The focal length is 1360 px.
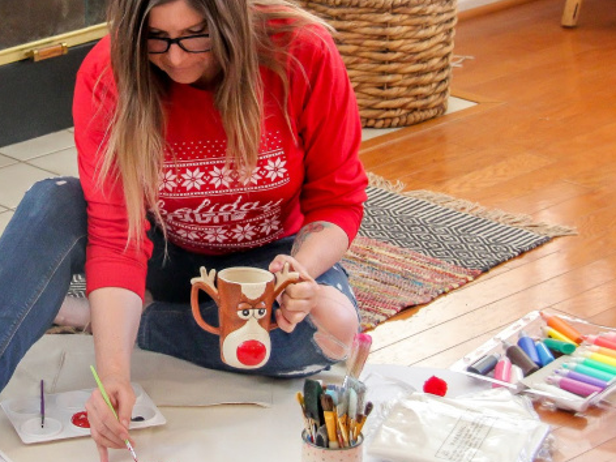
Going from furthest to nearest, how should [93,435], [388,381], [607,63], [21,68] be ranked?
[607,63] → [21,68] → [388,381] → [93,435]

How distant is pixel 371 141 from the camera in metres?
3.27

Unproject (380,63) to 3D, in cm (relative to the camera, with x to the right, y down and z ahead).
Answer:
(17, -40, 328)

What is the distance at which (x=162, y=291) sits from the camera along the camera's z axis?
2.09 metres

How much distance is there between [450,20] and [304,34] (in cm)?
153

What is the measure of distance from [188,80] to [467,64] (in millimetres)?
2212

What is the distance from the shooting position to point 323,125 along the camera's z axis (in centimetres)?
194

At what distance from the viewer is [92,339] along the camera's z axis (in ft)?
7.22

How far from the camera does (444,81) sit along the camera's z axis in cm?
345

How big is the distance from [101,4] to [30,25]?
0.23m

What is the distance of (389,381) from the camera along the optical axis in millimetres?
2116

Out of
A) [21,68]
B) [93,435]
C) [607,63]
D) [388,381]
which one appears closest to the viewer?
[93,435]

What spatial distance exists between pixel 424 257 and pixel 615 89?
1303 millimetres

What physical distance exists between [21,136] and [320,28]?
1.46m

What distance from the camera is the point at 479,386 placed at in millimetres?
2121

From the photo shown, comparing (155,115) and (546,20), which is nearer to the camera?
(155,115)

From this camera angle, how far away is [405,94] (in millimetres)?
3338

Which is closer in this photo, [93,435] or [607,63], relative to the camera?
[93,435]

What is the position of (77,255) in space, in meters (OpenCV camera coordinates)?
(-0.33, 0.03, 1.91)

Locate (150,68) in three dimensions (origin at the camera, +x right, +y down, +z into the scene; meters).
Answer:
(-0.21, -0.22, 1.81)

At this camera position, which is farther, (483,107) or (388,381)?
(483,107)

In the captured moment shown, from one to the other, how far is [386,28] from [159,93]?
4.75 ft

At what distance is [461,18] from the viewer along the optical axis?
4.29 m
